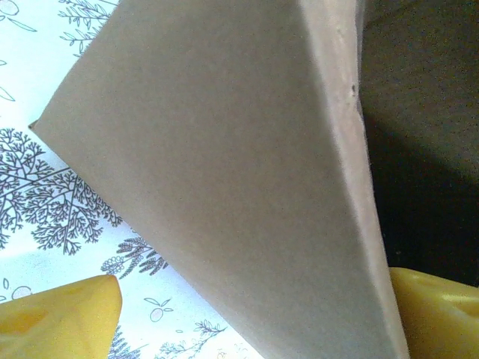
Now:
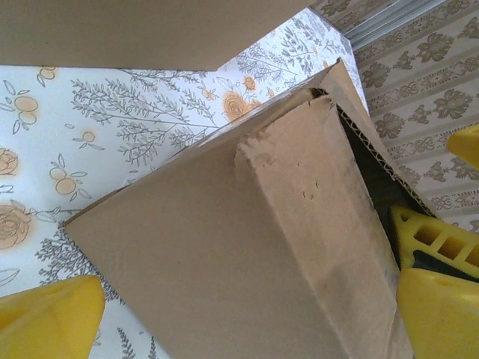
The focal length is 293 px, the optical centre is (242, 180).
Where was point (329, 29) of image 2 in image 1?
out of view
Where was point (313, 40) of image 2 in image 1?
out of view
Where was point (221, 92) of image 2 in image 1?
out of view
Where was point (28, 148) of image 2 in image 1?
out of view
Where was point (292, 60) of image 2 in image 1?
out of view
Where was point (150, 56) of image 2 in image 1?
out of view
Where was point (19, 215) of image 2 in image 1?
out of view
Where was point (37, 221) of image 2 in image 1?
out of view
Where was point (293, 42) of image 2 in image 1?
out of view
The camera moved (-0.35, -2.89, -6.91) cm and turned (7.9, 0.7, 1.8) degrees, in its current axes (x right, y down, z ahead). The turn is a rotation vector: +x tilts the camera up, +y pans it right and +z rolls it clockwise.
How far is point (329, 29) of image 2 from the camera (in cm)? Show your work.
Match in image 1: out of view, so can't triangulate
Estimated depth ≈ 65.9 cm
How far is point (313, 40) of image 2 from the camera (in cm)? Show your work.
Match in image 1: out of view, so can't triangulate
Estimated depth ≈ 57.8 cm
